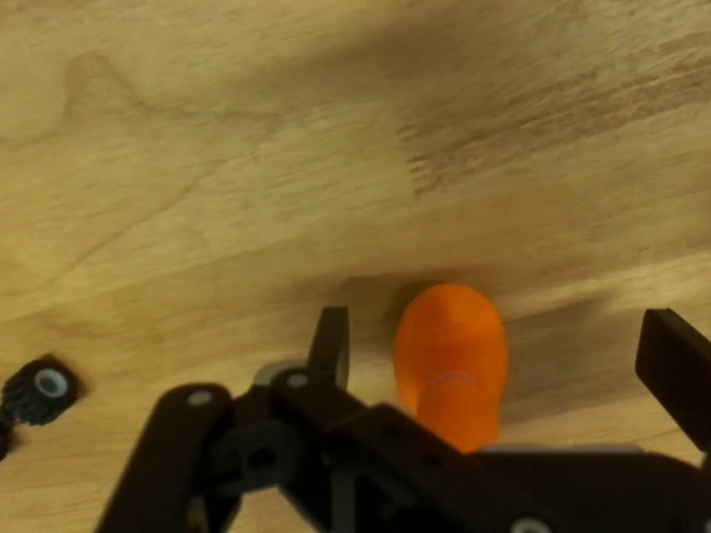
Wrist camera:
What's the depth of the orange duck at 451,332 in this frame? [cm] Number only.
16.1

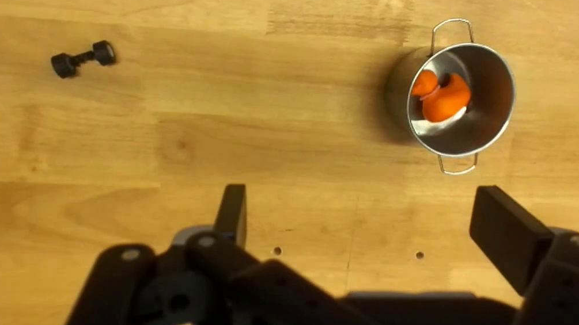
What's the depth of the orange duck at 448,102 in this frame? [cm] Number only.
39.2

